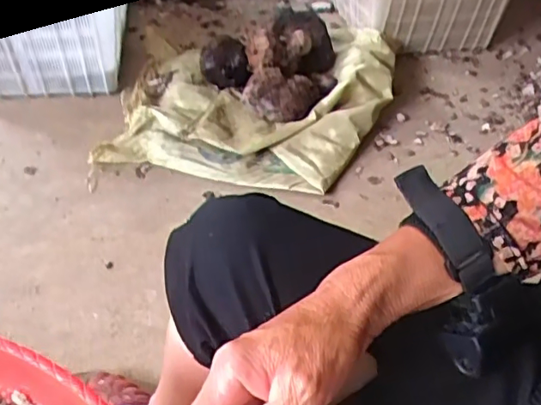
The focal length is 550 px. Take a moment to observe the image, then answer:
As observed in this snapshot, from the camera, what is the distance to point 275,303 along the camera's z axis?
0.352 meters

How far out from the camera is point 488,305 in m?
0.313

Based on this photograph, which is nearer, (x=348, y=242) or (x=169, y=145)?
(x=348, y=242)

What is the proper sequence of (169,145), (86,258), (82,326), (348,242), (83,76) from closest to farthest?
(348,242)
(82,326)
(86,258)
(169,145)
(83,76)

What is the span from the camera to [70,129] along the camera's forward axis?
1.136 meters

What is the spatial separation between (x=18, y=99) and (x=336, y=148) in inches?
26.99

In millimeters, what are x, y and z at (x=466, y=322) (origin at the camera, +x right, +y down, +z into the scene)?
(116, 71, 327)

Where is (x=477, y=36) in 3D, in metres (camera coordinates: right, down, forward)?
(0.509, -0.409, 1.365)

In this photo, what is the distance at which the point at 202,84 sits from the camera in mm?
1222

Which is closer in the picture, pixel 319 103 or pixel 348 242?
pixel 348 242

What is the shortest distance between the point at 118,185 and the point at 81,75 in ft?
1.074

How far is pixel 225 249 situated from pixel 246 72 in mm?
886

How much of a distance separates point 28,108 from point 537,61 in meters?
1.225

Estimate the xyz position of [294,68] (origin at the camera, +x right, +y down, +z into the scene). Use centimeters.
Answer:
(4.9, -27.9, 115.1)

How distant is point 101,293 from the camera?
0.829m

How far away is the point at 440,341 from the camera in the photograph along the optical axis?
335mm

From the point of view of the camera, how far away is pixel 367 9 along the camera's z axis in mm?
1260

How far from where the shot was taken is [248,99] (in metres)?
1.131

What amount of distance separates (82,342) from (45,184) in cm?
34.3

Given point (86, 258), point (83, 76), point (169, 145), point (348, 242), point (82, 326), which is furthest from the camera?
point (83, 76)

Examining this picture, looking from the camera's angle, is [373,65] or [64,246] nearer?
[64,246]

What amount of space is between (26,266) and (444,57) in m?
1.038

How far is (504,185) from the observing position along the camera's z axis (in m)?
0.318
